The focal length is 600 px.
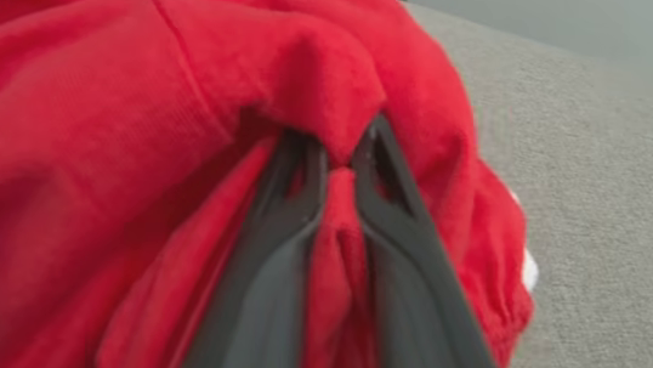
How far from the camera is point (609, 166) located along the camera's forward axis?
335 mm

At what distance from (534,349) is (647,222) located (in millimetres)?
125

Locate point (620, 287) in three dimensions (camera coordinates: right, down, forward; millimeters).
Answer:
(136, 47, 284)

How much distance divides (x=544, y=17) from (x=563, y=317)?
0.590 m

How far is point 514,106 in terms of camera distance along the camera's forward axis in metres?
0.329

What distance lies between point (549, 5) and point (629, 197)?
19.02 inches

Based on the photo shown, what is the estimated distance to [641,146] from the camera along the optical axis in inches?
14.33

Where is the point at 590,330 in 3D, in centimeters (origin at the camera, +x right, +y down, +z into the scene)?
(11.1, 6.1, 26.1)

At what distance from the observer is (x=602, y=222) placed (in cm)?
30.3

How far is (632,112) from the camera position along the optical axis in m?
0.385

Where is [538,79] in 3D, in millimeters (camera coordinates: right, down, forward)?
(129, -64, 359)

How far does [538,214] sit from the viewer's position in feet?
0.937

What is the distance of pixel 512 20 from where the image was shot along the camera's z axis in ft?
2.458

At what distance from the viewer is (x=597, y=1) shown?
0.734 meters

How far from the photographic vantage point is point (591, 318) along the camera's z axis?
265 millimetres
